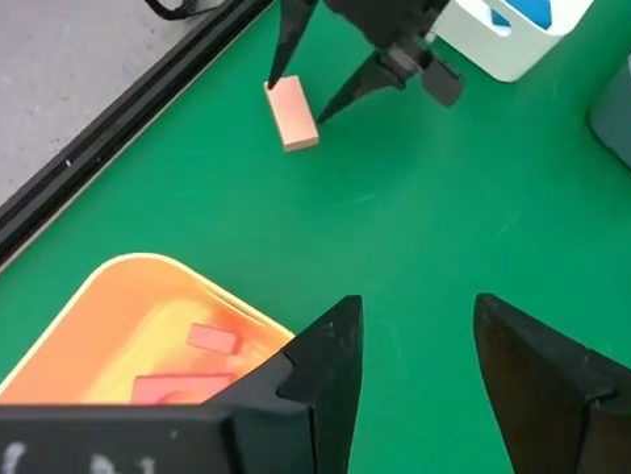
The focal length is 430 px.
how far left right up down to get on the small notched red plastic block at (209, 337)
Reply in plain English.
Needs 12.4 cm left and 10.3 cm down to point at the small notched red plastic block at (209, 337).
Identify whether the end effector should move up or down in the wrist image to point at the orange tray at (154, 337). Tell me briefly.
Move down in the image.
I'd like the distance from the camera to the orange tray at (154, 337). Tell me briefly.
It's 30.2 cm away.
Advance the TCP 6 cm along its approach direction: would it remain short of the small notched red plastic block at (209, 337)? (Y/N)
Y
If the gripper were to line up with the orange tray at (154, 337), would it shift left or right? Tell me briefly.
Easy: left.
